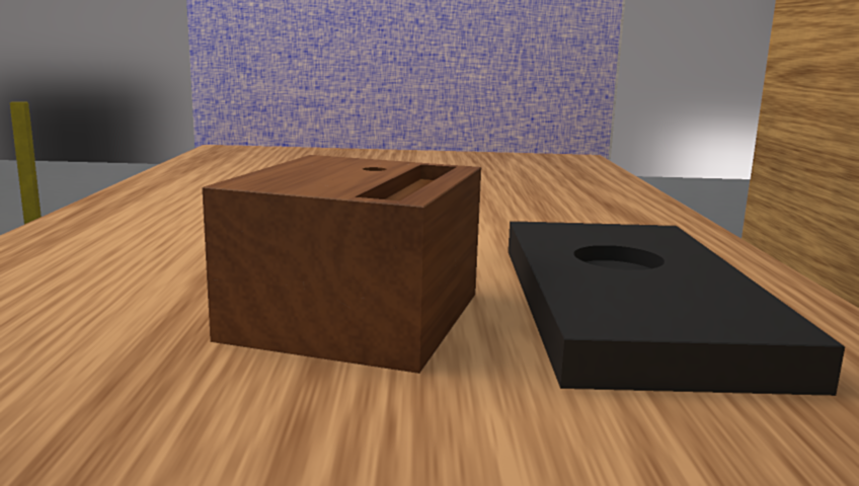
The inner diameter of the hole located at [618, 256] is 5 cm.
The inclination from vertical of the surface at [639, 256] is 0 deg.
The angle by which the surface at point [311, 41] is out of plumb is 0 deg.
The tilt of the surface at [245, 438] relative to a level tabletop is 0 deg.
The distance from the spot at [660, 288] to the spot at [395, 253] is 15 cm.
